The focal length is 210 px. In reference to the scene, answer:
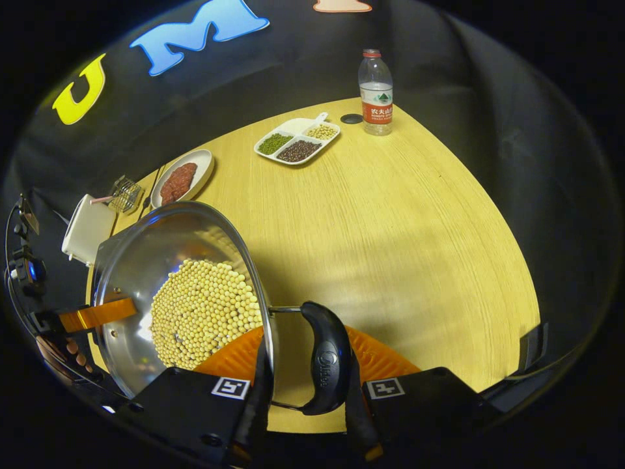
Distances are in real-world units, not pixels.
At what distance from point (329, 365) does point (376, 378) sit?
0.02 m

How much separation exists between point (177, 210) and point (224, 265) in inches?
3.16

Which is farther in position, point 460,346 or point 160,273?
point 160,273

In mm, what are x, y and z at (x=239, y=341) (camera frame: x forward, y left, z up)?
(104, 43, -71)

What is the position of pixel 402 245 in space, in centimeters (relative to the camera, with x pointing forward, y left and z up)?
(25.3, -11.6, -1.5)

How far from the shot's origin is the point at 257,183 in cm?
38.0

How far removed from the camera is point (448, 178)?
28.6 centimetres

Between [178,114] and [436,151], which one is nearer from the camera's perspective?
[436,151]

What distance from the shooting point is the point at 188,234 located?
189 mm

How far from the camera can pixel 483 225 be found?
23.4cm

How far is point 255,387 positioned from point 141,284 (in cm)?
24.1

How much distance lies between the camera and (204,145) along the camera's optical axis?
1.792 ft

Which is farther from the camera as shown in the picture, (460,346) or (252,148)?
(252,148)

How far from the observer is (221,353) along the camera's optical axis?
87 millimetres

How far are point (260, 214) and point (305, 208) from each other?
0.08 meters

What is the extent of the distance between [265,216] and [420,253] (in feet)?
0.79

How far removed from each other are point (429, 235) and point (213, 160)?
0.48 meters

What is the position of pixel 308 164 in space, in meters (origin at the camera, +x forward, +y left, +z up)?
(0.372, 0.006, 0.149)

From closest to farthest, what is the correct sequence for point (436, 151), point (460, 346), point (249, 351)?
1. point (249, 351)
2. point (460, 346)
3. point (436, 151)

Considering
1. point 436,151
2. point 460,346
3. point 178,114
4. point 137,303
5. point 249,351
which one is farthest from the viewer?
point 178,114

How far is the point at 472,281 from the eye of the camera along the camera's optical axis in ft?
0.67

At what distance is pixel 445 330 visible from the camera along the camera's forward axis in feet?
0.60

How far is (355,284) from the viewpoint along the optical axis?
24.2cm
